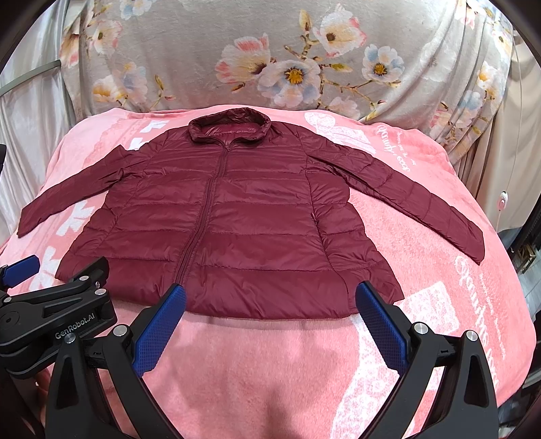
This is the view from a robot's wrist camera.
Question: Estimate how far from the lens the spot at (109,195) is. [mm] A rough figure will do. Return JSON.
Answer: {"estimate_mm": 348}

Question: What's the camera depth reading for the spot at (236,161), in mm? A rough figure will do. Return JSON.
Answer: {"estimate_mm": 447}

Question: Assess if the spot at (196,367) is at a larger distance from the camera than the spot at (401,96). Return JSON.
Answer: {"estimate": false}

